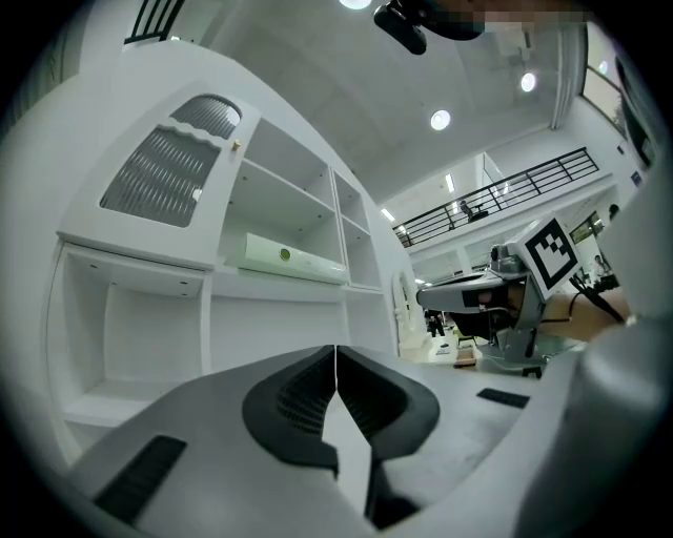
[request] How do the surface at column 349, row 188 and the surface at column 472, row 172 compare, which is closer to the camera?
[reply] The surface at column 349, row 188
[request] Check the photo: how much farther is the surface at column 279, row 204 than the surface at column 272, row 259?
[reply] 0.224m
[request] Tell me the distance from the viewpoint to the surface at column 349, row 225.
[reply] 0.714m
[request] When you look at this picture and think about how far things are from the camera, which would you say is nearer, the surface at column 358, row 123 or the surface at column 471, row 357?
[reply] The surface at column 471, row 357
